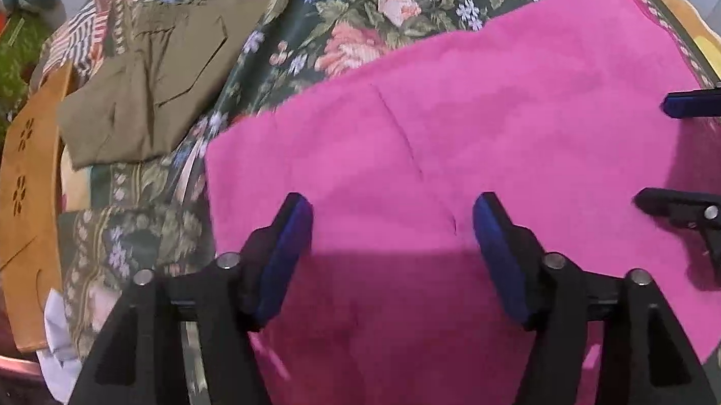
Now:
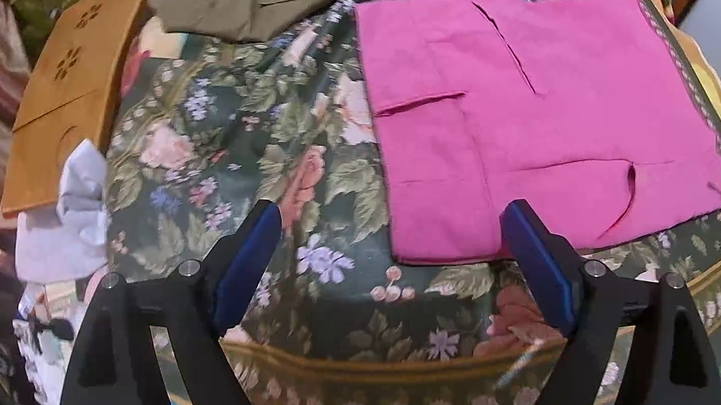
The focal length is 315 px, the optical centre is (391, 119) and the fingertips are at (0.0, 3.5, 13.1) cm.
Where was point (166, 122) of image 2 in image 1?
[100, 281]
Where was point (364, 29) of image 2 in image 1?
[217, 187]
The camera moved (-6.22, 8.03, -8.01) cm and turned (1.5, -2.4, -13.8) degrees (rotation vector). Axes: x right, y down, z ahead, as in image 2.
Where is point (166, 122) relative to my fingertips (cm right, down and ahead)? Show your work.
In image 1: (100, 281)
Lens distortion: too large to triangulate
Depth by eye ≈ 24.1 cm
Right of the camera ≈ -21.3 cm
Down from the camera ≈ 0.3 cm
Offset = (right, down, depth) − fingertips = (-21.3, 0.3, 24.1) − (0.0, 3.5, 13.1) = (-21.3, -3.2, 11.0) cm
Would the fingertips close on that exact spot? no
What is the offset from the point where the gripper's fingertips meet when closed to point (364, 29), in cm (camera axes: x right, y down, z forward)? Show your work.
In image 1: (217, 187)
Lens distortion: too large to triangulate
Depth by eye ≈ 21.4 cm
Right of the camera ≈ -1.9 cm
Down from the camera ≈ -6.4 cm
Offset = (right, down, depth) − fingertips = (-1.9, -6.4, 21.4) − (0.0, 3.5, 13.1) = (-1.9, -9.9, 8.3) cm
Would the fingertips close on that exact spot? no
